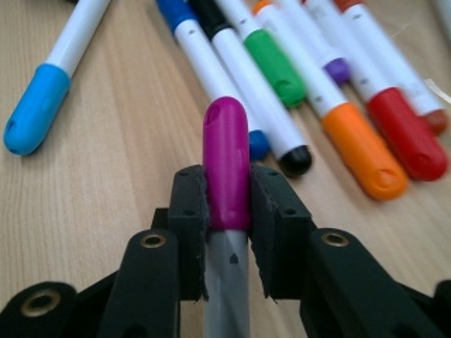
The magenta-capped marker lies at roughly 0.10 m from the camera.
